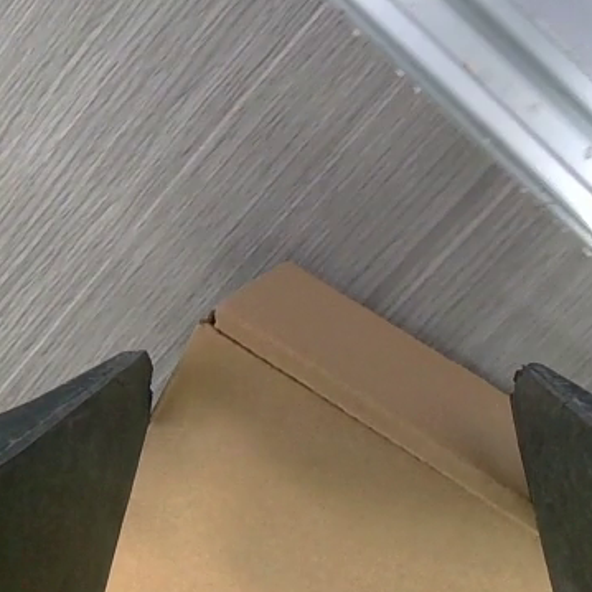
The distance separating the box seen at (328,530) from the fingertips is 3.7 centimeters.
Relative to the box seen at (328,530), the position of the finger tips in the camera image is higher.
